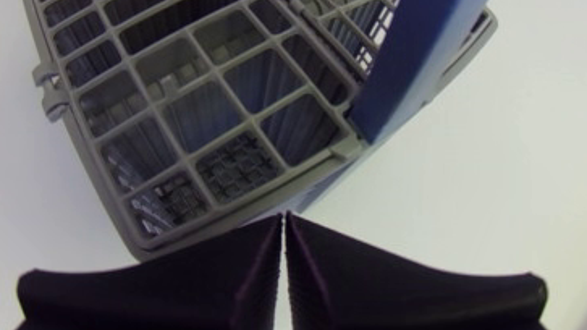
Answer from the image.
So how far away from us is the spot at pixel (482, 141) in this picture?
0.244 meters
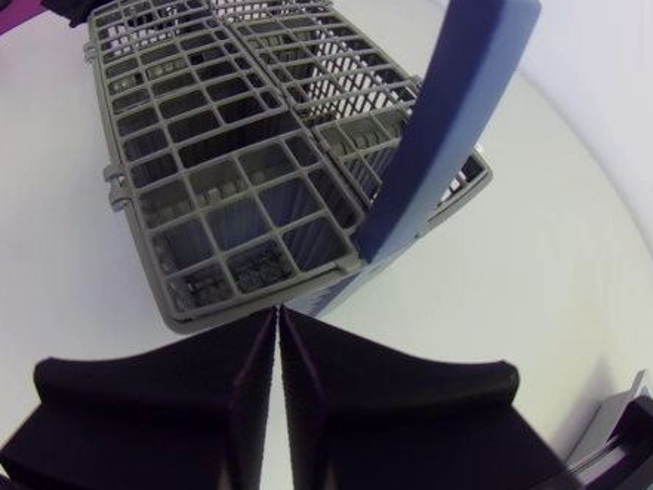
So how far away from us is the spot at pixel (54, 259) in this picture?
0.189 meters
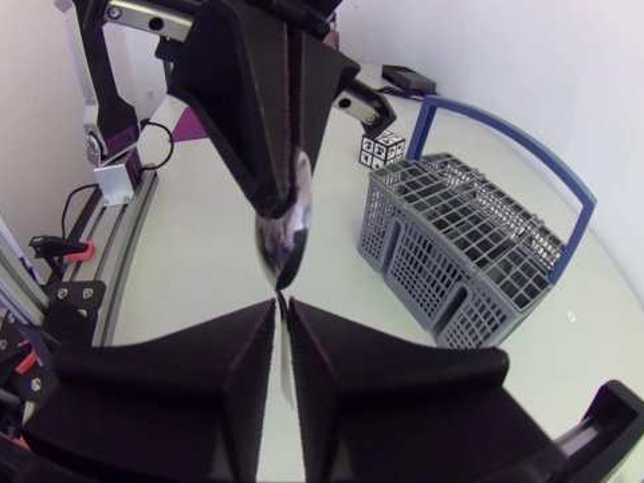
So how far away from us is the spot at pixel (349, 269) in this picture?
0.384 meters
